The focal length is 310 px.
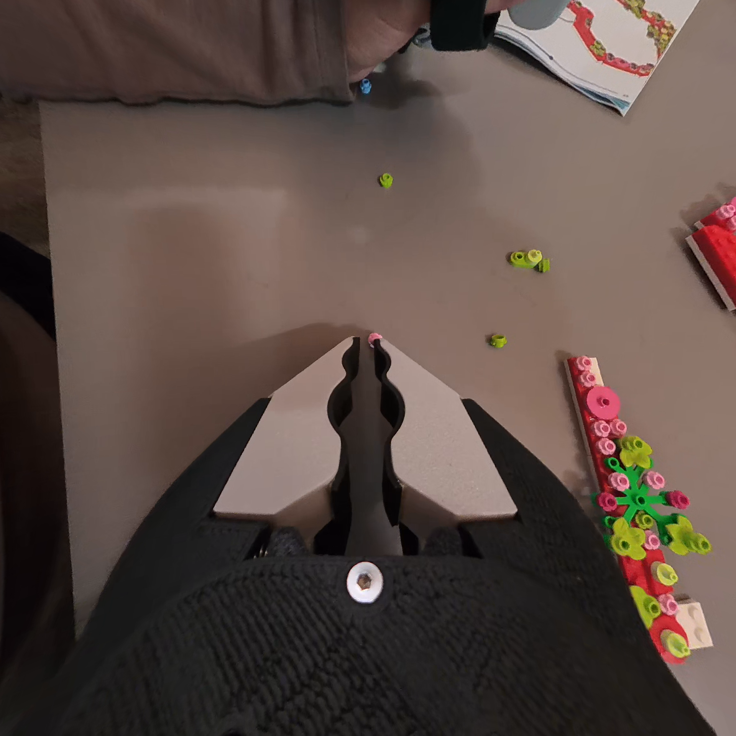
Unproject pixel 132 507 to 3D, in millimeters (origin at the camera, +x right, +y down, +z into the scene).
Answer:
(-103, 61, 135)

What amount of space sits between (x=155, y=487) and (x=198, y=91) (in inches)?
8.69

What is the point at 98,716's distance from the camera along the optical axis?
0.125 feet

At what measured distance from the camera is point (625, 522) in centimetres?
13.0

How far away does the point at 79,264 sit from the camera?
0.161 m

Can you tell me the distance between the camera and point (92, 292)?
158 millimetres

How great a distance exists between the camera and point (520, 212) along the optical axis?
0.186 metres

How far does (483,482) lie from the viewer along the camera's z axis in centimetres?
7.0

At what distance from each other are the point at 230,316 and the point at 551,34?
293 mm

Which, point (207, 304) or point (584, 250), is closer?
point (207, 304)

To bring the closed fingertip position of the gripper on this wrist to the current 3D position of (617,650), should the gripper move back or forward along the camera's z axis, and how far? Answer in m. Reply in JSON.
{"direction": "back", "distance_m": 0.108}

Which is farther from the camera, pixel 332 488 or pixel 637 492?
pixel 637 492

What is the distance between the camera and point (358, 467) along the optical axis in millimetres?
145

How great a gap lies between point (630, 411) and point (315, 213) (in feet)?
0.657

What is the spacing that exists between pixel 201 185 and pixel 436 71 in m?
0.175

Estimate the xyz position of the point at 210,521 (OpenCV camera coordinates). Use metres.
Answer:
(-0.032, 0.031, 0.063)

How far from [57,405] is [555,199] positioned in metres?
0.295

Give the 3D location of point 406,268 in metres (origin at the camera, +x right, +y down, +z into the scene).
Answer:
(0.022, -0.056, 0.172)

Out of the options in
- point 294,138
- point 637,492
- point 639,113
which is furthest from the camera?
point 639,113

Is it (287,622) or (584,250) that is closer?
(287,622)

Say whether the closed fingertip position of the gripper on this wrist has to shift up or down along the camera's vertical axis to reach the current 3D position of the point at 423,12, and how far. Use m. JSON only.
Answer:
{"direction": "up", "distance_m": 0.148}

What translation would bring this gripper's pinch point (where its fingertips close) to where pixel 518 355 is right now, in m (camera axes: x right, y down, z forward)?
(0.080, 0.007, 0.010)

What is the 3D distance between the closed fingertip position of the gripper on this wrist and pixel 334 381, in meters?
0.054

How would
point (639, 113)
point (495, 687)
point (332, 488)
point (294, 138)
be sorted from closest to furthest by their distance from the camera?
1. point (495, 687)
2. point (332, 488)
3. point (294, 138)
4. point (639, 113)

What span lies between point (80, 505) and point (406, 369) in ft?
0.499

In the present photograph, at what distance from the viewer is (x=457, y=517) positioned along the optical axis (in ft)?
0.208

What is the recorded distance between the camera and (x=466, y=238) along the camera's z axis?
0.179 metres
